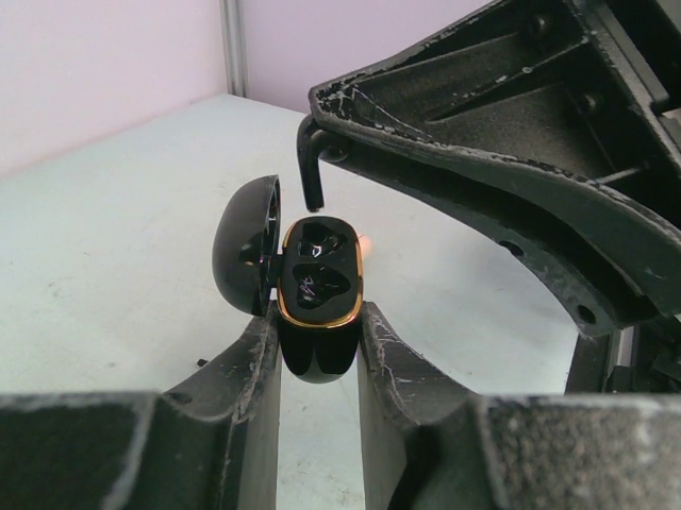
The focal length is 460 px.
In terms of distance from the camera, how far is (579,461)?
32 mm

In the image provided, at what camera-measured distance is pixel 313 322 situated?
0.365 ft

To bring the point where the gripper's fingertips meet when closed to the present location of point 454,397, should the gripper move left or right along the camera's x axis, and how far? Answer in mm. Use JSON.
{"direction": "right", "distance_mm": 24}

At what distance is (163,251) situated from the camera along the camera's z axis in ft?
1.596

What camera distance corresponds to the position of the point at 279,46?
32.56 inches

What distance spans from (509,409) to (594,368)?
42.6cm

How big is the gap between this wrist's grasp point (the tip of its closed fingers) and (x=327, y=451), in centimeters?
20.6

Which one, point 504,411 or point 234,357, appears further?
point 234,357

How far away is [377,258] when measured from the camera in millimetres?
494

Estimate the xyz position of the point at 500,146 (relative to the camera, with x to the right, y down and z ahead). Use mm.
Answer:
(46, -31, 133)

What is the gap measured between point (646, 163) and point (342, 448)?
267 millimetres

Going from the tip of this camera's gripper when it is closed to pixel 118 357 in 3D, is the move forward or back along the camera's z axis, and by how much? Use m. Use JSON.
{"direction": "forward", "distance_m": 0.223}

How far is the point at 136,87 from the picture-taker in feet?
2.402

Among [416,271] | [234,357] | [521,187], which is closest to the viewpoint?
[234,357]

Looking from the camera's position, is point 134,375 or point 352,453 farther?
point 134,375

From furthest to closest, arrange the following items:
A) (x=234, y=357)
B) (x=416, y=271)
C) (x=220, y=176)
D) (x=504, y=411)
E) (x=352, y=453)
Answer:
(x=220, y=176) > (x=416, y=271) > (x=352, y=453) > (x=234, y=357) > (x=504, y=411)

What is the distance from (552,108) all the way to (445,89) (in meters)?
0.032

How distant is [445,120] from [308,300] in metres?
0.067

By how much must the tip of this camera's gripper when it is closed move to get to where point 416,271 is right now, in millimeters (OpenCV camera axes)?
(84, -1, 331)

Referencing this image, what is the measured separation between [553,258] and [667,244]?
0.119ft

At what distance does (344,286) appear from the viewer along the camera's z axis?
0.123m

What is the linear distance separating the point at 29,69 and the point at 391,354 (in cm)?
69.2

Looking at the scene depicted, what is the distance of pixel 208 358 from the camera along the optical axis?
37.7 centimetres

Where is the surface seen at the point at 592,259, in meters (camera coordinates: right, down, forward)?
(0.077, 0.002, 0.140)

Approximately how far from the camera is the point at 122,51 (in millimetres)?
687

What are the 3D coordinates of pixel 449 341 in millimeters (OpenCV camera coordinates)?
(96, 77, 405)

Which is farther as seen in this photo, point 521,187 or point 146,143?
point 146,143
